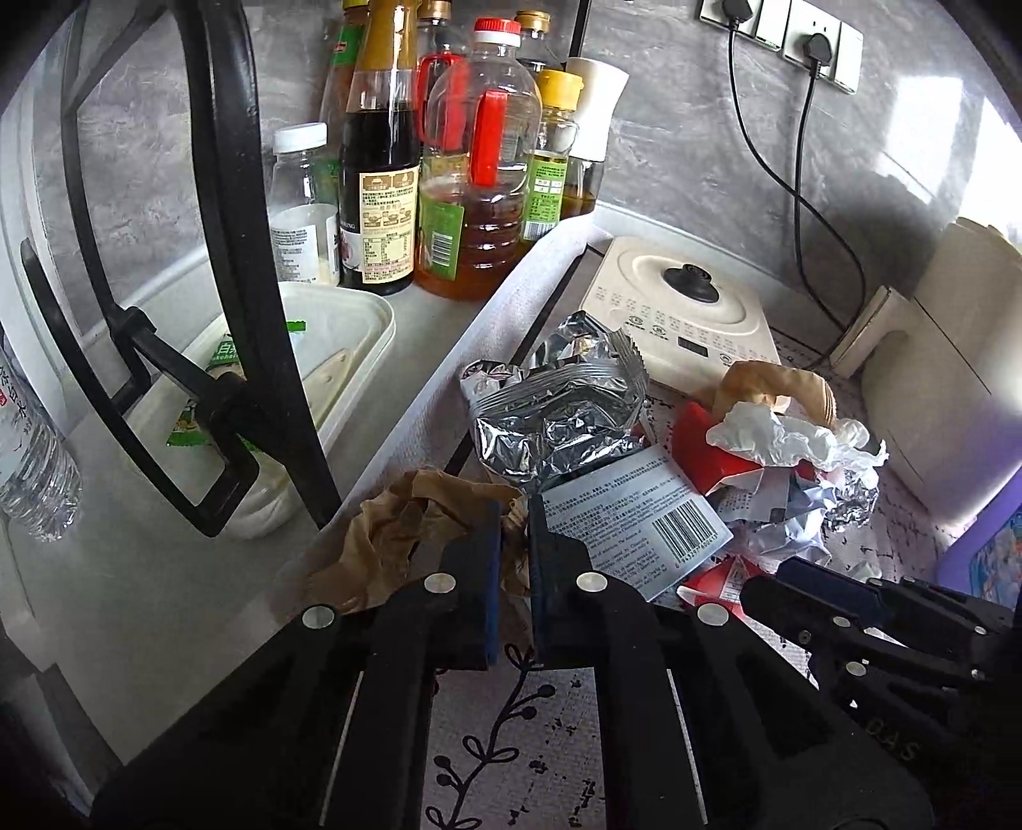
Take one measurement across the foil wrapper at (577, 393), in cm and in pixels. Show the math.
Real span ≈ 8.1 cm
Endpoints: (472, 438), (643, 366)
Apparent span = √((643 - 472)² + (438 - 366)²) = 186 px
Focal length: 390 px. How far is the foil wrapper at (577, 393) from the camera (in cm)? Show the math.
Depth = focal length × real span / apparent span = 390 × 8.1 / 186 = 17.0 cm
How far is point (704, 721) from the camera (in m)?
0.046
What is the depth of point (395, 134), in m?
0.203
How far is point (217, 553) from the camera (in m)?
0.133
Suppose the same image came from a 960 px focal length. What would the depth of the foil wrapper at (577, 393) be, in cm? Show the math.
Depth = focal length × real span / apparent span = 960 × 8.1 / 186 = 41.8 cm
